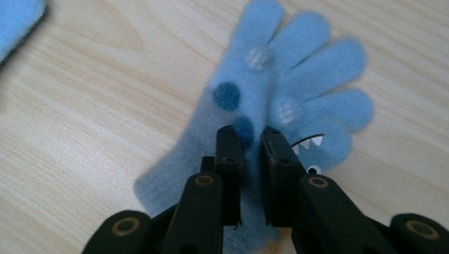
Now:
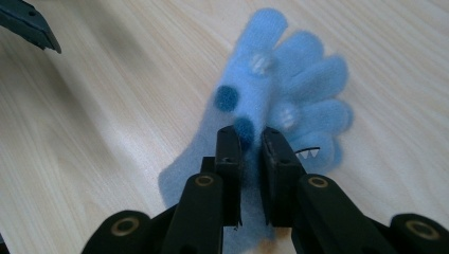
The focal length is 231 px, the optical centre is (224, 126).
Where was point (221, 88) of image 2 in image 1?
moved
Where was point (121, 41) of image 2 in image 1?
out of view
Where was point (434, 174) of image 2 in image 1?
out of view
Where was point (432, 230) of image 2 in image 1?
on the gripper
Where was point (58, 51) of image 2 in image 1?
out of view
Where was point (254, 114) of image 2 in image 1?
moved
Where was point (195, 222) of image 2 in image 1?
on the gripper
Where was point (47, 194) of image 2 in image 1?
out of view
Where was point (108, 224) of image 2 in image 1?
on the gripper
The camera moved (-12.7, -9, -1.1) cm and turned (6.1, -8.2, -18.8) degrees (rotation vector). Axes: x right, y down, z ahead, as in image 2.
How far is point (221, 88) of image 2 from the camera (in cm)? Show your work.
Match in image 1: it moved, so can't triangulate
Depth by eye: about 8.8 cm
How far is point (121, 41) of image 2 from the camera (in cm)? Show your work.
Match in image 1: out of view, so can't triangulate
Depth by eye: about 19.5 cm
